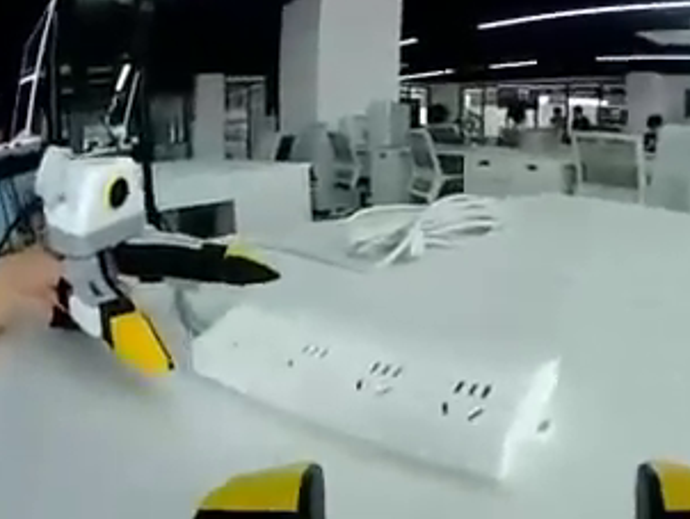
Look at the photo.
By how much does the camera's distance to pixel (x=620, y=234) exceed its distance to pixel (x=211, y=483)?
about 40.2 centimeters

Tell me how far into the scene pixel (x=647, y=440) sits, measured from the camera.
about 18.6 centimeters

what is distance between pixel (x=211, y=483) and pixel (x=412, y=188)
about 402.6 centimeters

Pixel (x=332, y=266) is how far from the camera?
about 53.0 centimeters

Taking pixel (x=101, y=284) as the closer one, how much farther is pixel (x=412, y=188)?
about 379.0 centimeters

what depth is pixel (x=387, y=44) at
about 497.2 centimeters

Give an estimate of the distance between pixel (x=101, y=284) and pixel (x=620, y=234).
about 63.5 centimeters

